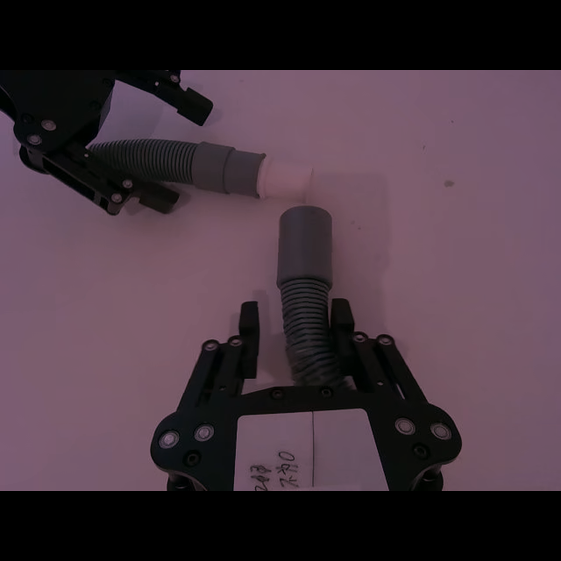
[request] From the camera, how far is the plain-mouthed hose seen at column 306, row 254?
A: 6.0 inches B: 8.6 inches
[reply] A
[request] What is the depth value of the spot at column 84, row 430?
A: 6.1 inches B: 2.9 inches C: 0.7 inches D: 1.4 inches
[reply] A
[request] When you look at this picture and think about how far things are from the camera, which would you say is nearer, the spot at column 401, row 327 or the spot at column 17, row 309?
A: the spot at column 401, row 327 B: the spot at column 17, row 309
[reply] A
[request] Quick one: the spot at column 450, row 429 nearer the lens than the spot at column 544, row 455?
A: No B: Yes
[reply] B
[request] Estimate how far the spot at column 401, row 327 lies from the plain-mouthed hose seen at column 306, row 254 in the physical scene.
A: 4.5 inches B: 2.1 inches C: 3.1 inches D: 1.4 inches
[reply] B
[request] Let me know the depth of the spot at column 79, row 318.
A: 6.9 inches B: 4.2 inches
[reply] A
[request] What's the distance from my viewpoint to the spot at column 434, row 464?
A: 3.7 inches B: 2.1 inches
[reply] A
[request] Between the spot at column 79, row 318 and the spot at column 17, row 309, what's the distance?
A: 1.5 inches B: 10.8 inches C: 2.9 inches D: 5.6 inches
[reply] A
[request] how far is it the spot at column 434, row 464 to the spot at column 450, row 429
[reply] 0.6 inches
